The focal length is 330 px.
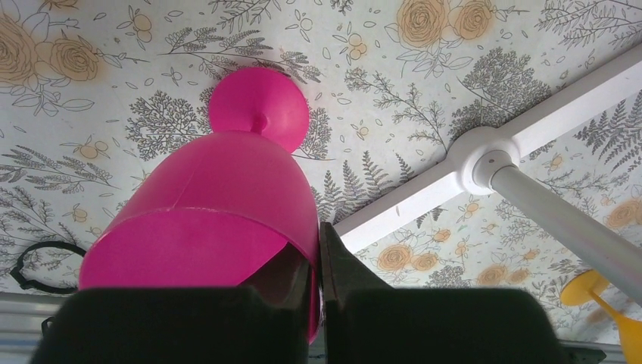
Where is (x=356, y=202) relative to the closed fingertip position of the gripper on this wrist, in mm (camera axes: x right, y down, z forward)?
(35, -3, 163)

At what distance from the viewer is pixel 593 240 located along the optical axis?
190 millimetres

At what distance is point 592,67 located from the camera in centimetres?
28.0

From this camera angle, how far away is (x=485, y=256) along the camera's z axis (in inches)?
15.28

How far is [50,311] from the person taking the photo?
31.6 cm

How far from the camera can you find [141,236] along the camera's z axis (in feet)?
0.404

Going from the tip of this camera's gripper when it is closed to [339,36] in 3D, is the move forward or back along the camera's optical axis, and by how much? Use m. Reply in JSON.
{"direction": "forward", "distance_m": 0.083}

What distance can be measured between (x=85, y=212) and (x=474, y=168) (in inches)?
13.09

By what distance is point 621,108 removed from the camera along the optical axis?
30.8 centimetres

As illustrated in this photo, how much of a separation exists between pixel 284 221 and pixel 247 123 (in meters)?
0.152

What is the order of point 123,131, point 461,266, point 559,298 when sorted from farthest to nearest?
point 559,298 > point 461,266 > point 123,131

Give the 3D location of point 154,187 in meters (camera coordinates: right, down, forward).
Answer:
(-0.054, 0.001, 0.104)

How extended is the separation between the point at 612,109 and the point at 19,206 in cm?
52.9

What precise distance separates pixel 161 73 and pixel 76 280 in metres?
0.223

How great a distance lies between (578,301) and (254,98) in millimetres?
545

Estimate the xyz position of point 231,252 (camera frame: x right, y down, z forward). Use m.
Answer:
(-0.043, 0.031, 0.152)

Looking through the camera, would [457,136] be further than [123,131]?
Yes

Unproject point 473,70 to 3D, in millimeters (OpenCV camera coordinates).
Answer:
(123, -93, 263)

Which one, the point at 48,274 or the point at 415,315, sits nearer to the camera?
the point at 415,315

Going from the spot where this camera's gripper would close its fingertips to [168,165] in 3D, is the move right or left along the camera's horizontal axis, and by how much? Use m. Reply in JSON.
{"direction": "left", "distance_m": 0.052}

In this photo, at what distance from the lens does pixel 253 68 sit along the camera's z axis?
0.228m

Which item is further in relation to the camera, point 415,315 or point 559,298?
point 559,298

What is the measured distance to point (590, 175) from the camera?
13.70 inches

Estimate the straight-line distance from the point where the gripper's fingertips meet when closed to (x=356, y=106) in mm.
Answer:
143

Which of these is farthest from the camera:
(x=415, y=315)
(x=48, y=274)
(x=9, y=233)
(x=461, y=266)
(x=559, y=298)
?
(x=559, y=298)

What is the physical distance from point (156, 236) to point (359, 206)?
0.697 ft

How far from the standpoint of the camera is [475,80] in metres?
0.268
